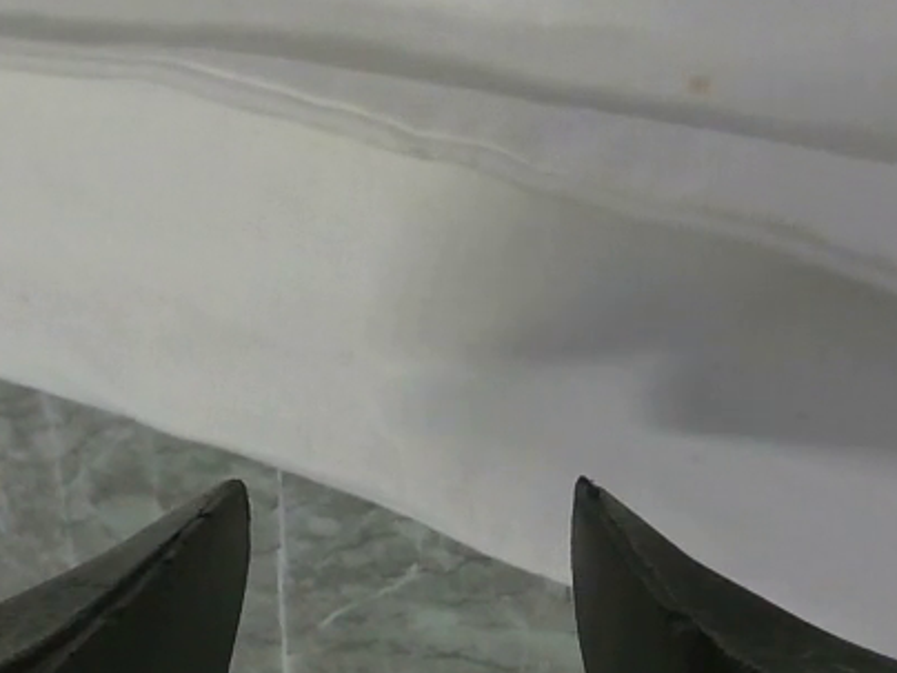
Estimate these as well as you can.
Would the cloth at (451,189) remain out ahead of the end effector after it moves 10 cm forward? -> no
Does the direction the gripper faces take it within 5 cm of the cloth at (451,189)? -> yes
